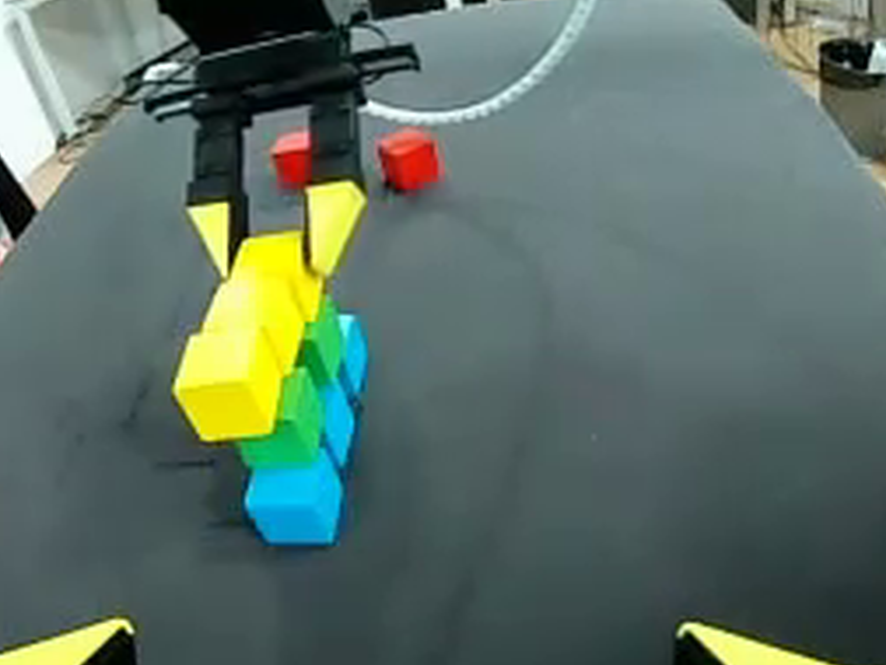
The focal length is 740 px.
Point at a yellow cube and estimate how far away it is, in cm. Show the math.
Pixel: (232, 383)
Endpoints: (227, 330), (227, 439)
Size in pixels = 439 - 330 = 109 px
Physical size: about 4.1 cm
Depth = focal length * physical size / size in pixels = 740 * 4.1 / 109 = 27.8 cm
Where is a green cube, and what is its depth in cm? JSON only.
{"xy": [292, 446], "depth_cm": 29.1}
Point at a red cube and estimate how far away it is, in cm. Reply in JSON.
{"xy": [411, 155], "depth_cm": 48.6}
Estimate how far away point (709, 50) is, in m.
0.591
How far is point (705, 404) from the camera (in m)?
0.318
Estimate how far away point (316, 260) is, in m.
0.313
